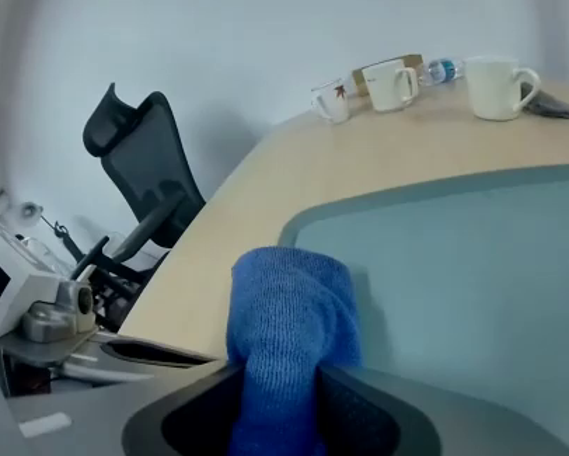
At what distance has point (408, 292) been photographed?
0.390 feet

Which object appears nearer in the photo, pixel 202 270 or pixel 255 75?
pixel 202 270

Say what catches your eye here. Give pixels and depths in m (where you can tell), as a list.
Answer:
- tray (512, 285)
- cloth (285, 312): 0.093 m

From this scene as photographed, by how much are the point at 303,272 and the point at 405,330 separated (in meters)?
0.069

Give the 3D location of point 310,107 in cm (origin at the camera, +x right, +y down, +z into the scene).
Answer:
(10.0, -47.7, 78.8)

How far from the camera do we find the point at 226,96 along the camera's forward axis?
820 mm

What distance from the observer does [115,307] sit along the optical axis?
1.971m

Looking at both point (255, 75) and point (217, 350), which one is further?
point (255, 75)

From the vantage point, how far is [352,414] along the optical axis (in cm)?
5.5

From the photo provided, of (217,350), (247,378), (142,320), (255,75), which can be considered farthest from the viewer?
(255,75)

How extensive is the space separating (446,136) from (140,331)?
18.91 inches

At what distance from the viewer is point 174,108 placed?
0.891 meters

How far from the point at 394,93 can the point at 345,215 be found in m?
0.346

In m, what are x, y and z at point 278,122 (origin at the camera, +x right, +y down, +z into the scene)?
(-0.026, -0.441, 0.854)

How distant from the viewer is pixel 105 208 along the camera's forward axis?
5.009 ft

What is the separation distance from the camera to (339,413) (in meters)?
0.061

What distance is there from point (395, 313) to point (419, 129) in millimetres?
304

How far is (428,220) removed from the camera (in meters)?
0.154
